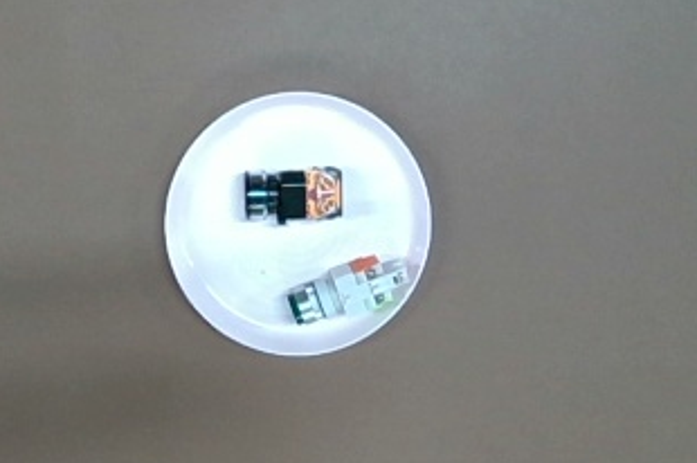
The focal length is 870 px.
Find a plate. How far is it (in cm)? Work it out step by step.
Pixel: (237, 266)
Edges: (165, 224), (430, 224)
Span in pixels = 430 - 165 = 265 px
Real span ≈ 18.6 cm
Distance from the camera = focal length * real span / span in pixels = 870 * 18.6 / 265 = 61.1 cm
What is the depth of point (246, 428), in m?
0.644
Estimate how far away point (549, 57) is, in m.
0.601
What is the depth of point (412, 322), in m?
0.629
